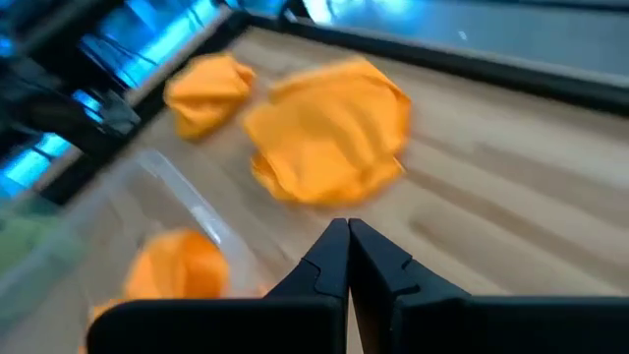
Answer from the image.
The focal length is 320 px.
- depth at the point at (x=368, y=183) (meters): 0.33
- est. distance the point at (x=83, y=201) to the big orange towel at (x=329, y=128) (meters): 0.48
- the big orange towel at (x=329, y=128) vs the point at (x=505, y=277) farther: big orange towel at (x=329, y=128)
